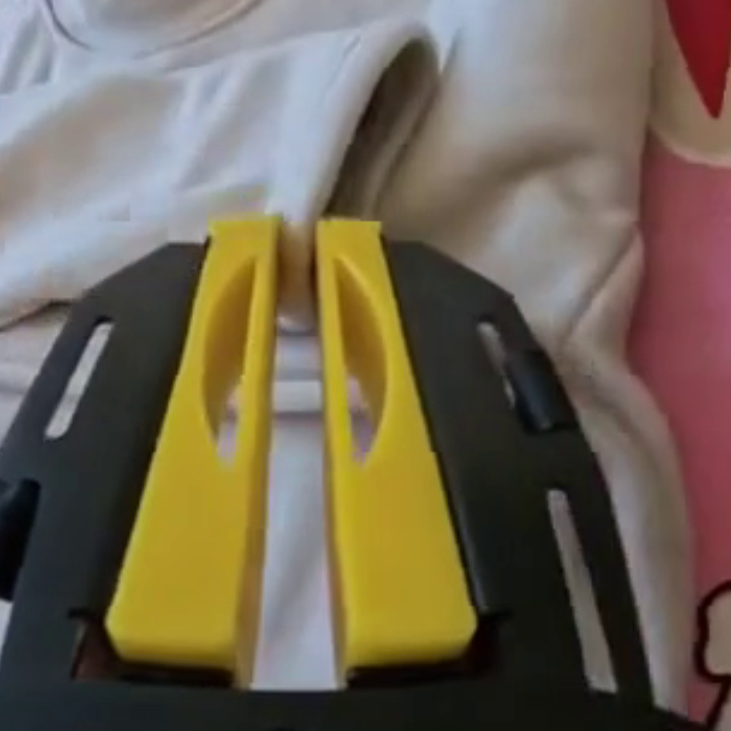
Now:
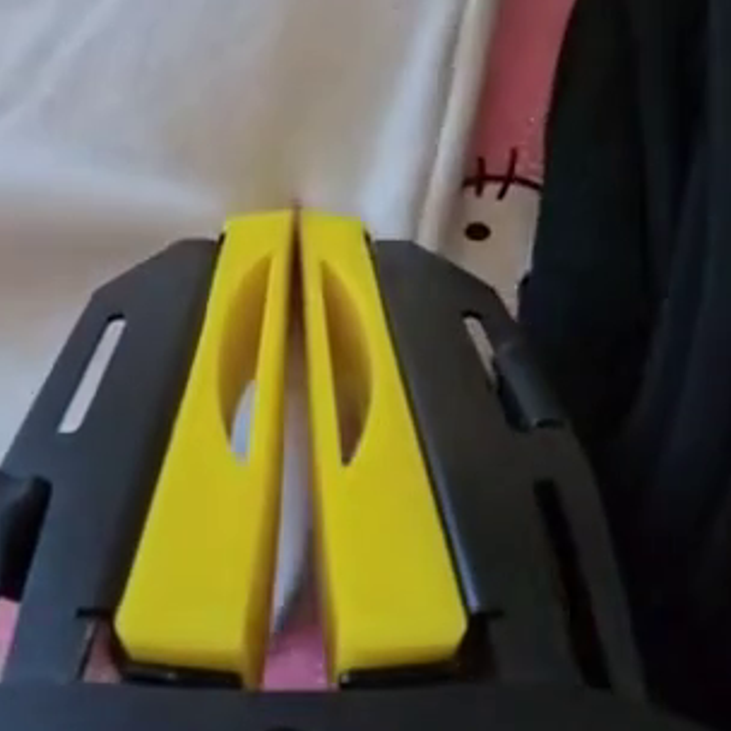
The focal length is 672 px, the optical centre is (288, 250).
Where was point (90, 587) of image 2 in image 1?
on the gripper
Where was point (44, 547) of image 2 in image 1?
on the gripper
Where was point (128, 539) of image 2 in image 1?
on the gripper
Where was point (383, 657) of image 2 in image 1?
on the gripper
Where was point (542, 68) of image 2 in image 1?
out of view
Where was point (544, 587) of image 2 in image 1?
on the gripper
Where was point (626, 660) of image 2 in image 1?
on the gripper
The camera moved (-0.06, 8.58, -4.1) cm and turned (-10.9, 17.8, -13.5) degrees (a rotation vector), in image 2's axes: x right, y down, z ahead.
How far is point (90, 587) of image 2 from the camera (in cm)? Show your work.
In image 1: it moves with the camera, so can't triangulate
Depth: about 6.3 cm
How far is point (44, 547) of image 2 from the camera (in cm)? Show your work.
In image 1: it moves with the camera, so can't triangulate
Depth: about 6.7 cm
